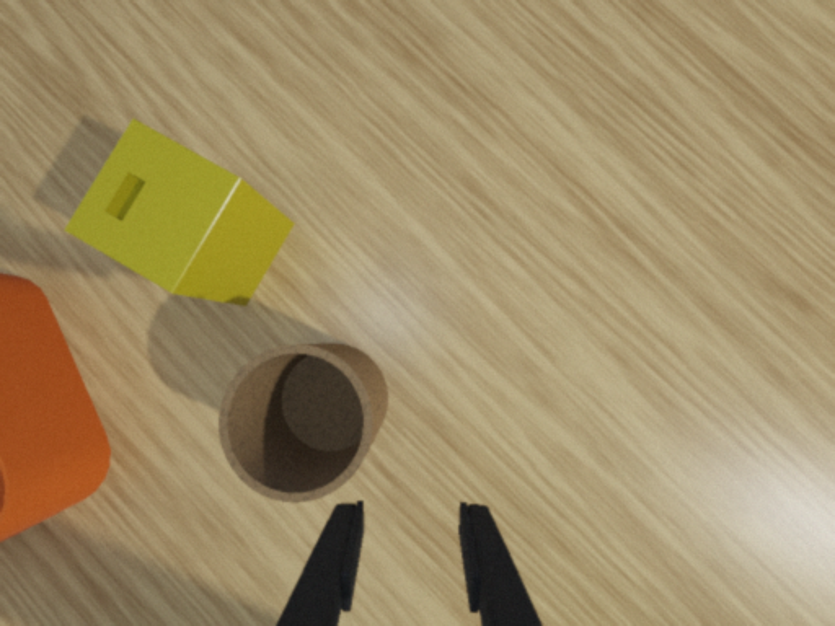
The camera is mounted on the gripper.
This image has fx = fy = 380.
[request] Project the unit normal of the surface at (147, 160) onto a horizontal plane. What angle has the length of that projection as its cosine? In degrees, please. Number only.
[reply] 90
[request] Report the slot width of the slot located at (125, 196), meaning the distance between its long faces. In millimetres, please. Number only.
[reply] 10
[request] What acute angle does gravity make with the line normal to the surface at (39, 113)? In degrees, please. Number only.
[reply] 0
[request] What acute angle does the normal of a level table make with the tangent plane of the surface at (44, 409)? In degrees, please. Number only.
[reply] 0
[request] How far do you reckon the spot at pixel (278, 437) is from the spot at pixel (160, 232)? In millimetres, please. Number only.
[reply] 122
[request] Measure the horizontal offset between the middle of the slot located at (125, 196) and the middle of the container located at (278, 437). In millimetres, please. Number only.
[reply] 133
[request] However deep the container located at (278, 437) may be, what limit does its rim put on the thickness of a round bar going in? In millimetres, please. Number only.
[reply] 62
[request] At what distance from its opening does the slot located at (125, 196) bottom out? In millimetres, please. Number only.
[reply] 7
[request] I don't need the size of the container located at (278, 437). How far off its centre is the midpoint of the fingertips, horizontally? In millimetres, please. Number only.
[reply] 57
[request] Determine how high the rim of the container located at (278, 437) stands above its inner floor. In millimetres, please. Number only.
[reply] 63
